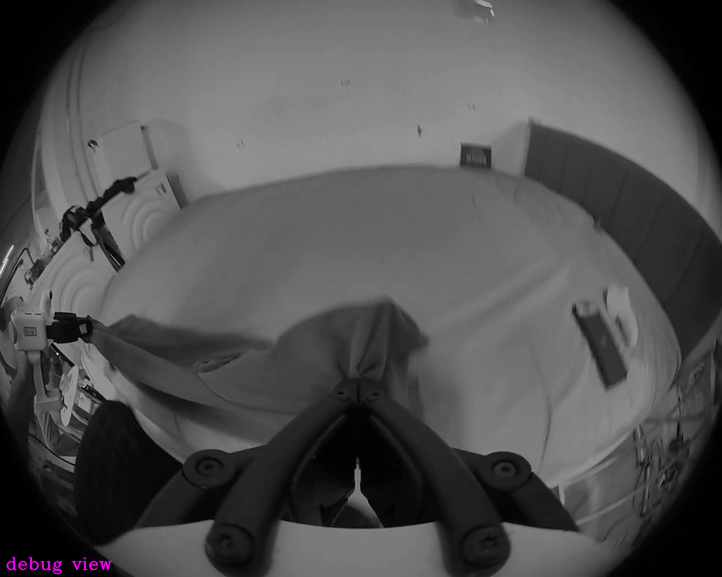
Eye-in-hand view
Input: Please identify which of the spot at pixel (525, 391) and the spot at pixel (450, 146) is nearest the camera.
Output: spot at pixel (525, 391)
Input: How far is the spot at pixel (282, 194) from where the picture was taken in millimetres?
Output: 744
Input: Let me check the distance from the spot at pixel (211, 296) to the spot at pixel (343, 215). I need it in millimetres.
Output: 370
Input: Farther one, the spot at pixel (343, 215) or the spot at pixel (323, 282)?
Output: spot at pixel (343, 215)
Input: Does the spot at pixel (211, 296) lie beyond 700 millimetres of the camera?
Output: no
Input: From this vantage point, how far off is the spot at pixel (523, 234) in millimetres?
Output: 400
